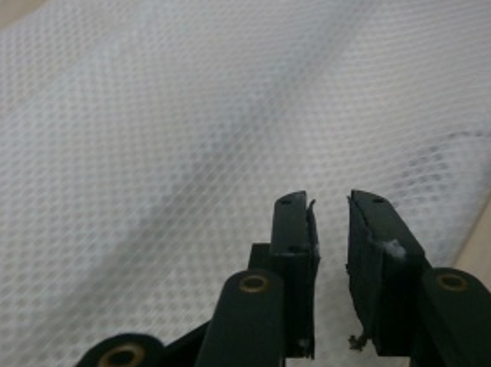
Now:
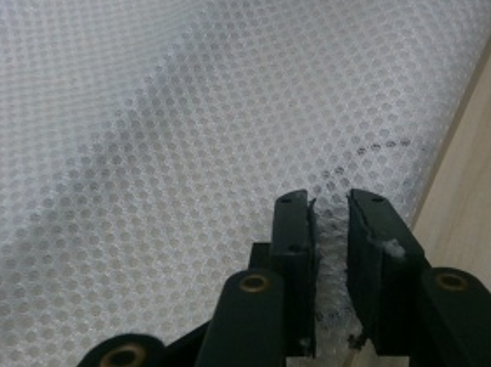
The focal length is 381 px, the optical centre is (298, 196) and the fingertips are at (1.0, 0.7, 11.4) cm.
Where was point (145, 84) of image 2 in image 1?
[266, 82]
